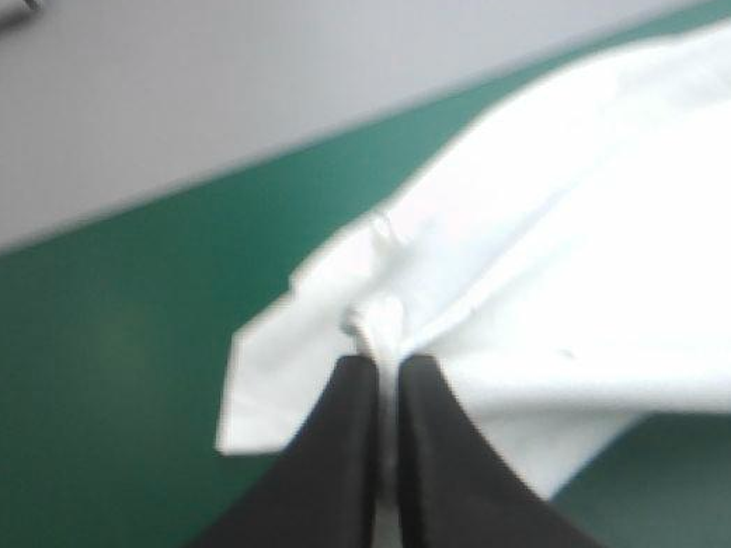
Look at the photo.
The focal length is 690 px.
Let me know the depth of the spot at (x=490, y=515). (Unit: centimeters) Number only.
7.3
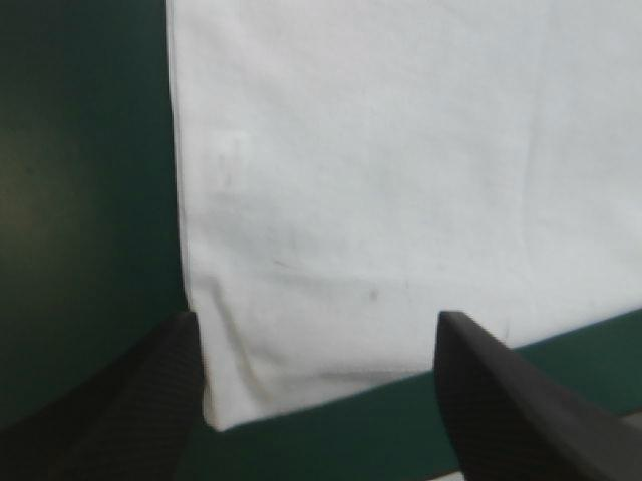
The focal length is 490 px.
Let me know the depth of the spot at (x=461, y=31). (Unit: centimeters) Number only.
17.2
